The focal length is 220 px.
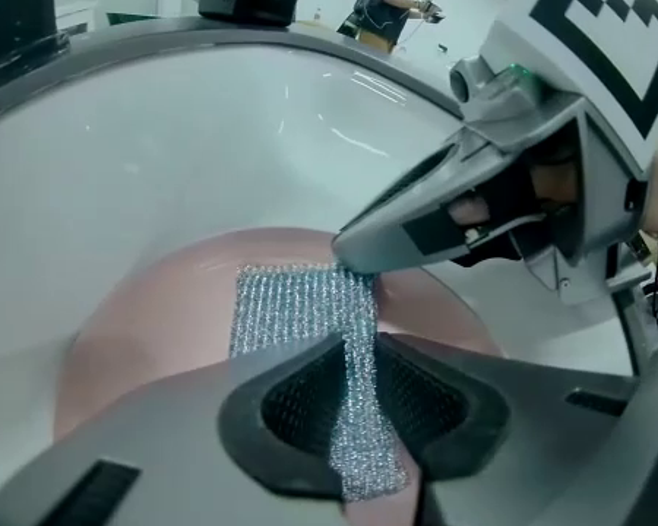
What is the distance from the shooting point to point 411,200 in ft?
0.269

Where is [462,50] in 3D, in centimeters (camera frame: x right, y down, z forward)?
(213.0, -344.9, 219.8)

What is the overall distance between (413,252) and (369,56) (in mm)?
171

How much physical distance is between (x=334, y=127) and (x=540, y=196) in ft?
0.538

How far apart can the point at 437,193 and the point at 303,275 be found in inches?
3.65

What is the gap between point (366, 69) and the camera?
0.468 feet

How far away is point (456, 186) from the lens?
2.62 inches

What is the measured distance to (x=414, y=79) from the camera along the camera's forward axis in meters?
0.133

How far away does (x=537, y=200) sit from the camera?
0.063 m

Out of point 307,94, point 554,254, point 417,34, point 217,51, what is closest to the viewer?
point 554,254

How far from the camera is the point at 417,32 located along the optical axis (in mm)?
2278

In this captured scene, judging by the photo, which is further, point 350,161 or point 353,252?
point 350,161

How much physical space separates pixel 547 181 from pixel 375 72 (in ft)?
0.537

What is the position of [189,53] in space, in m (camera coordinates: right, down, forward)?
(-0.088, -0.118, 0.085)

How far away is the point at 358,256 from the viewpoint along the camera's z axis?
0.373 feet

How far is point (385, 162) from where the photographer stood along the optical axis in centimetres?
17.0

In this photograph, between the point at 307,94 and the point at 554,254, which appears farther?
the point at 307,94

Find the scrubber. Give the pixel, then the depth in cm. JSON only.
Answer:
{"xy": [303, 311], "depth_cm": 13.5}
